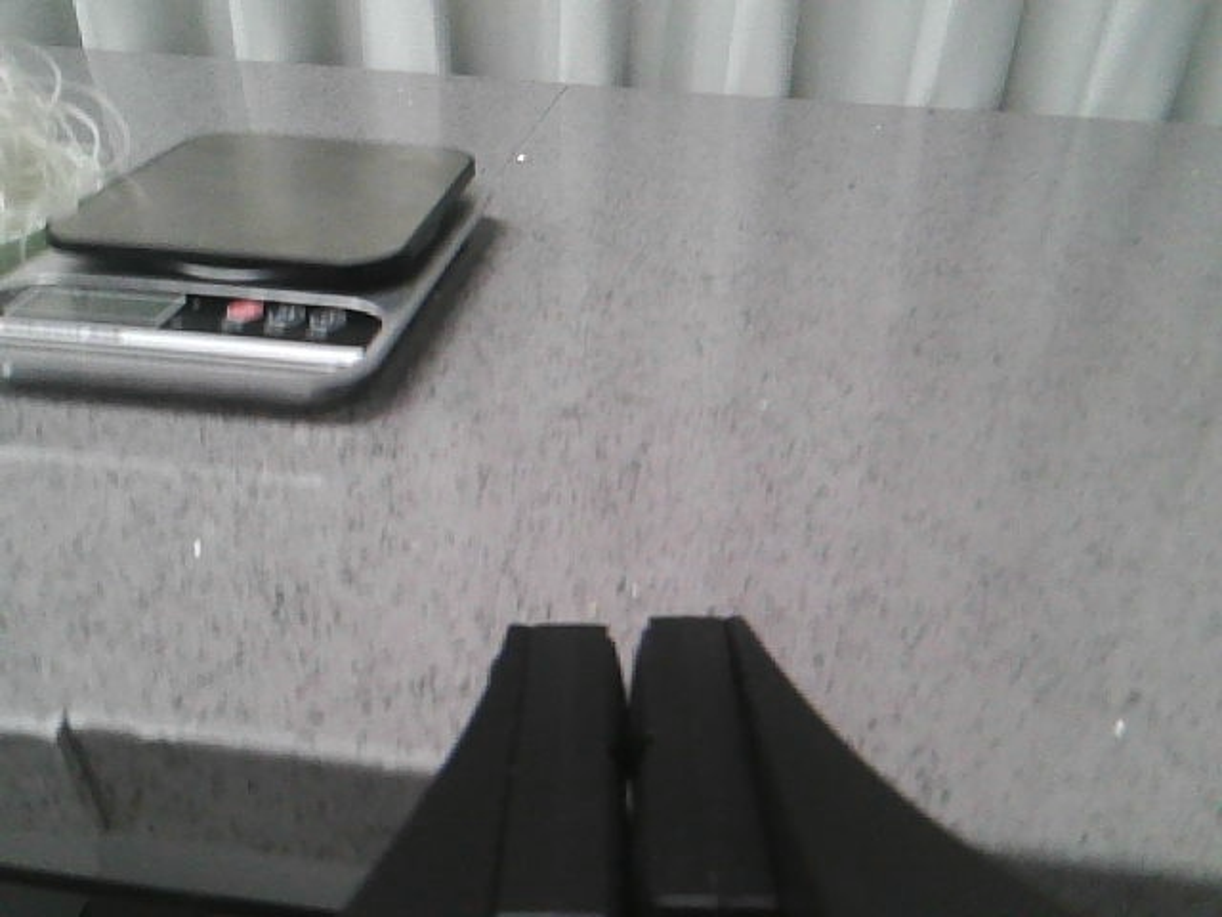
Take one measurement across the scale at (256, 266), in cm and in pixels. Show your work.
Real span ≈ 14.8 cm
Edges: (43, 253), (437, 279)
Apparent span = √((437 - 43)² + (279 - 253)²) = 395 px
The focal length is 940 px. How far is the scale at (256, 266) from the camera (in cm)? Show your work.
Depth = focal length · real span / apparent span = 940 · 14.8 / 395 = 35.2 cm
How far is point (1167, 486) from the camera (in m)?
0.292
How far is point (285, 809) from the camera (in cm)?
20.2
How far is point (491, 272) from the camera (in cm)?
41.7
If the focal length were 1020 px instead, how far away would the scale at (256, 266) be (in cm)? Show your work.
Depth = focal length · real span / apparent span = 1020 · 14.8 / 395 = 38.2 cm
